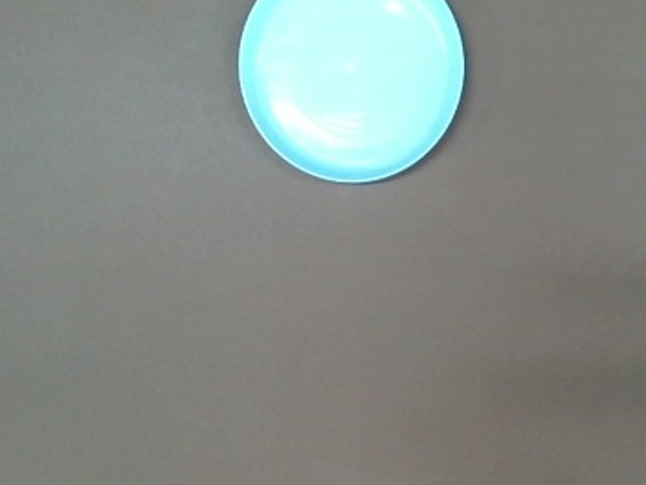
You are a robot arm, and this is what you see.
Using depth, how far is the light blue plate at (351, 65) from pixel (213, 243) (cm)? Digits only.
19.4

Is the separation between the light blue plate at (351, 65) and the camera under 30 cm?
No.

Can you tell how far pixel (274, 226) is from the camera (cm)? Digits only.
63.9

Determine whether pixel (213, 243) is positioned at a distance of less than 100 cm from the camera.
Yes.

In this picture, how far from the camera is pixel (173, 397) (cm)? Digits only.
66.7

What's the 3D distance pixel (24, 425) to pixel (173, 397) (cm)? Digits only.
14.4

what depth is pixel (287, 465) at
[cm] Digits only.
65.6

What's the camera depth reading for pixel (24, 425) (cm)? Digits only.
69.1

